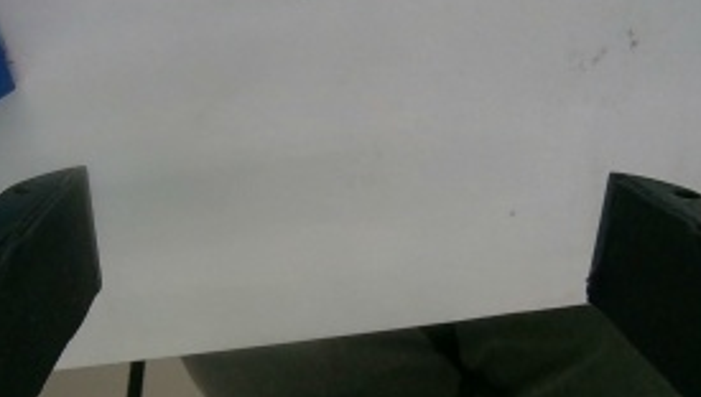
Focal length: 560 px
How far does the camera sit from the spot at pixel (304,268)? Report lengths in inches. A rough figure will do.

approximately 10 in

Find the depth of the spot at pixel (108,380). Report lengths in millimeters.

approximately 1032 mm

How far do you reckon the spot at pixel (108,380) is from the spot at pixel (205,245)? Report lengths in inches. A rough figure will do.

approximately 38 in

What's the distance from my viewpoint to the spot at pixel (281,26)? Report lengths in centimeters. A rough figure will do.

approximately 19 cm

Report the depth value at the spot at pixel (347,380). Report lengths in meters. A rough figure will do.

approximately 0.36 m

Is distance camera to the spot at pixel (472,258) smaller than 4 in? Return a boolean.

false

